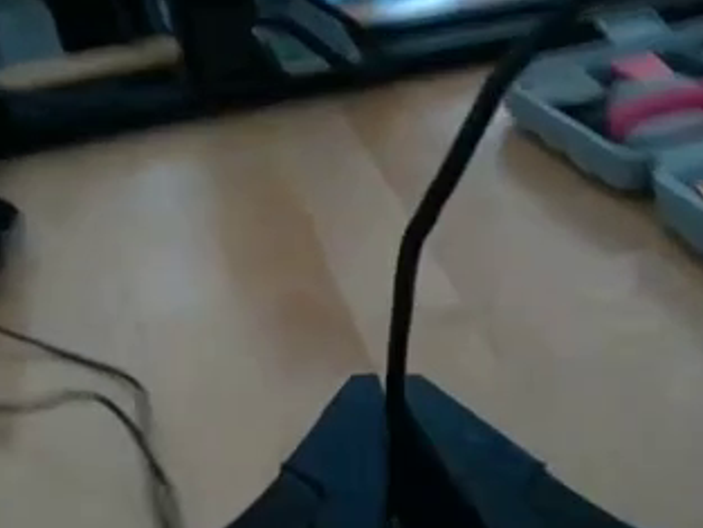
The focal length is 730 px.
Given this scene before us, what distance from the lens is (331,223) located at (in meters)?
0.348

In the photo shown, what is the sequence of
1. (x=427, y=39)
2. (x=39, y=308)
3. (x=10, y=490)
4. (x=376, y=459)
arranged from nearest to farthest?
1. (x=376, y=459)
2. (x=10, y=490)
3. (x=39, y=308)
4. (x=427, y=39)

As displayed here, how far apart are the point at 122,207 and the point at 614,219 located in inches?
9.48

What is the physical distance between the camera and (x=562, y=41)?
1.530 ft

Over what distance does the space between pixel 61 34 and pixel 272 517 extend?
2.559ft

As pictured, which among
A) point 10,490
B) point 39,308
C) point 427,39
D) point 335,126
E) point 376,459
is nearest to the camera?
point 376,459

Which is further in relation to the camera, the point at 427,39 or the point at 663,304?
the point at 427,39

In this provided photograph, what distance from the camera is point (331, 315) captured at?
29.2 cm

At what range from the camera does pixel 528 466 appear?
0.076 meters

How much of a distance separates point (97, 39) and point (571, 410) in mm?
653

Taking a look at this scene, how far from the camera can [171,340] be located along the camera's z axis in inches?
11.29

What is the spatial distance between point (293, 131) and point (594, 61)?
177mm

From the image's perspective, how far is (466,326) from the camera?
27.9 centimetres

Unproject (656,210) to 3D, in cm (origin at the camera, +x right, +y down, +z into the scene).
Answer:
(13.5, -2.4, 33.2)

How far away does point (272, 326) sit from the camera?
288 millimetres

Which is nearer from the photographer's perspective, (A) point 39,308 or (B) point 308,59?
(A) point 39,308

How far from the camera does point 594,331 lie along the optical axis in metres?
0.271

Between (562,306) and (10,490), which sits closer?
(10,490)

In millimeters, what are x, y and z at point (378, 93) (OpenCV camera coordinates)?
(17, -108, 471)

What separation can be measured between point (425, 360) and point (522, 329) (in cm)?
3.9

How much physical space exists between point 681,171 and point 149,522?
0.808 ft

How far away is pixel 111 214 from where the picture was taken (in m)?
0.373

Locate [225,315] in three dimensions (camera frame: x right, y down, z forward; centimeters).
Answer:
(-5.1, 2.1, 29.8)
